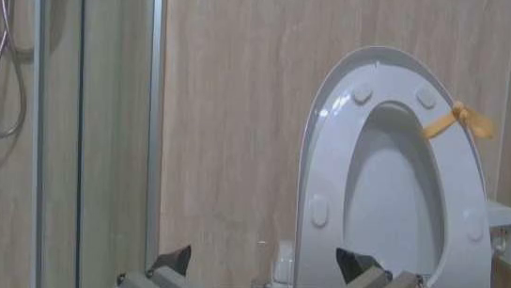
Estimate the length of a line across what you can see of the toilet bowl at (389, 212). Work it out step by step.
Actual span ≈ 37.0 cm
Endpoints: (298, 208), (486, 218)
Span in pixels = √((486 - 298)² + (218 - 208)²) = 188 px
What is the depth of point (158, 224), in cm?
102.3
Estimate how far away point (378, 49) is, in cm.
70.8
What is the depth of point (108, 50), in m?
0.723
